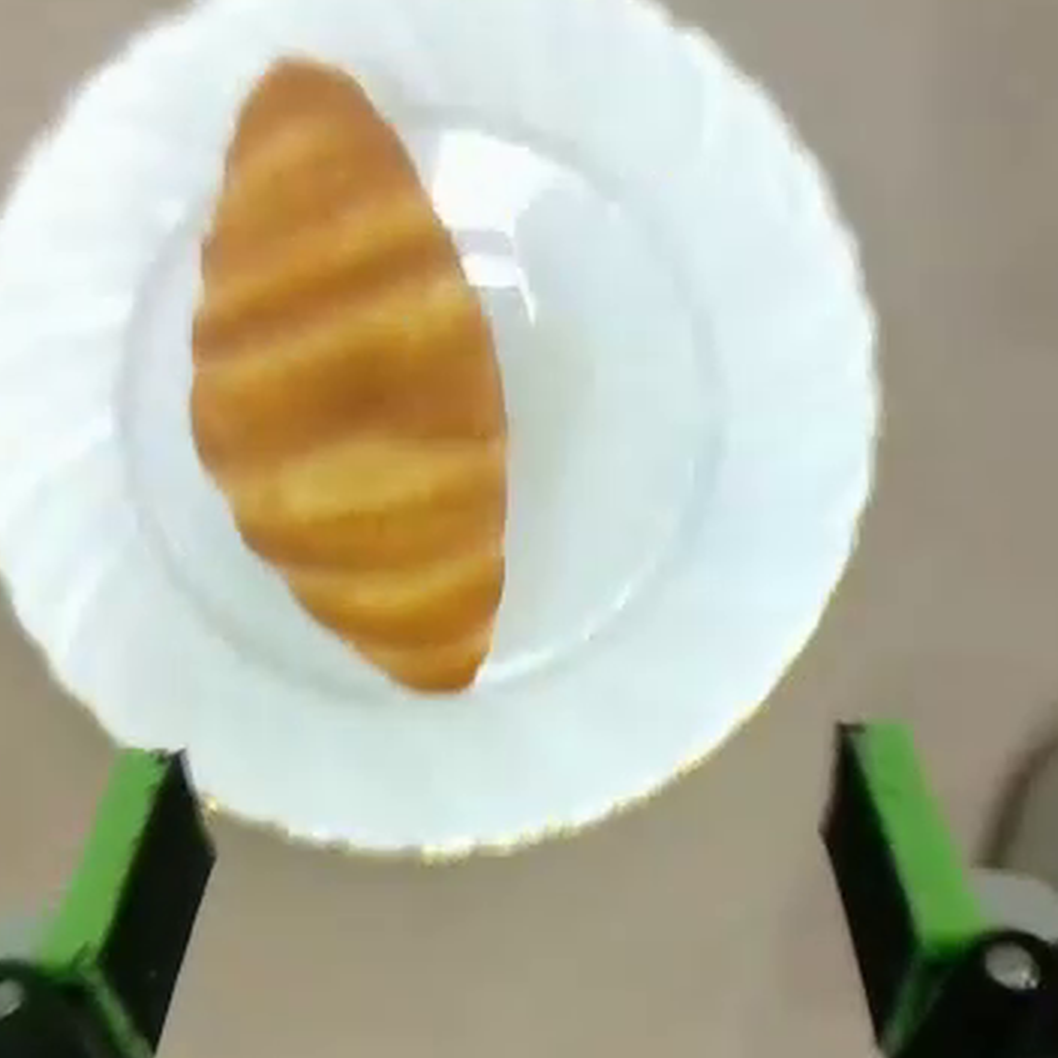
**Question:** To grasp the bread located at <350, 416>, what opening width is needed?
[A] 65 mm
[B] 142 mm
**Answer:** A

**Question:** Length of the bread located at <350, 416> (longest side)?
[A] 72 mm
[B] 125 mm
[C] 24 mm
[D] 42 mm
**Answer:** B

